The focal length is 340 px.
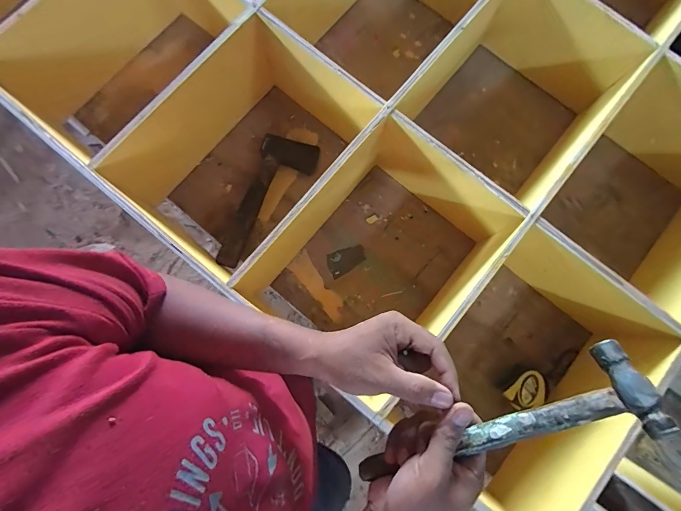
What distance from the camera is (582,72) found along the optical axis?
0.722 meters

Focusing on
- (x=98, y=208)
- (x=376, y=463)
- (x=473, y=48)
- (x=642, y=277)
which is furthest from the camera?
(x=98, y=208)

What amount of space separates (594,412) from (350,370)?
0.665 feet

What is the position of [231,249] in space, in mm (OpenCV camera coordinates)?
(-210, -12, 670)

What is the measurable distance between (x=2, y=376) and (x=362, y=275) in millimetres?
594

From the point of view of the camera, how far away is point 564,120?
785mm

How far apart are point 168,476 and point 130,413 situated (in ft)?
0.150

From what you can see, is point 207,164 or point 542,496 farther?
point 207,164

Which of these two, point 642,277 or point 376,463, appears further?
point 642,277

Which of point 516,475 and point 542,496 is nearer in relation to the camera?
point 542,496

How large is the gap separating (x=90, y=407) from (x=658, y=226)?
104.6 cm

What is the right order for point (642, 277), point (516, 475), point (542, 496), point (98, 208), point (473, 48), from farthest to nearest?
point (98, 208), point (473, 48), point (642, 277), point (516, 475), point (542, 496)

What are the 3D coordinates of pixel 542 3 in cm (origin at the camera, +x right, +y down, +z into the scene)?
(43.0, -53.4, 73.0)

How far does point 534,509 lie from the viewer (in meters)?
0.527

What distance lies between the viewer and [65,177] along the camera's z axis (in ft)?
5.812

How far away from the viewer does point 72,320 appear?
22.8 cm

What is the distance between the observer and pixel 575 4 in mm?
657

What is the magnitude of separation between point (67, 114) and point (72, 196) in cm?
119.5

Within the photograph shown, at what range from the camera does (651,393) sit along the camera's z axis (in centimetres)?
26.3

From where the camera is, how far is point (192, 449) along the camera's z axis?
0.237 metres

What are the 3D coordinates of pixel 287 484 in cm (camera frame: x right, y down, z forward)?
(-5.5, 23.7, 35.3)

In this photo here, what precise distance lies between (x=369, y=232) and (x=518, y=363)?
1.350 feet

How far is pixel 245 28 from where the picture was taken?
61.4 centimetres
